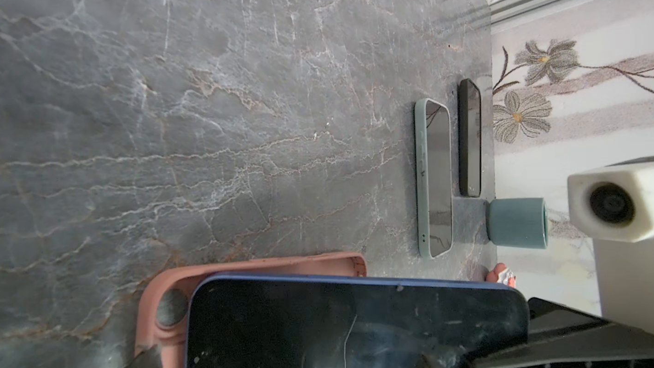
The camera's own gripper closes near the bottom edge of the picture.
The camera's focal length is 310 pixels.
Question: The gripper must shift which way to line up with the salmon-pink silicone phone case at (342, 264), left or right?
Answer: right

Question: Would the gripper still be short of the salmon-pink silicone phone case after advancing 6 centimetres in the direction it points?
Answer: yes

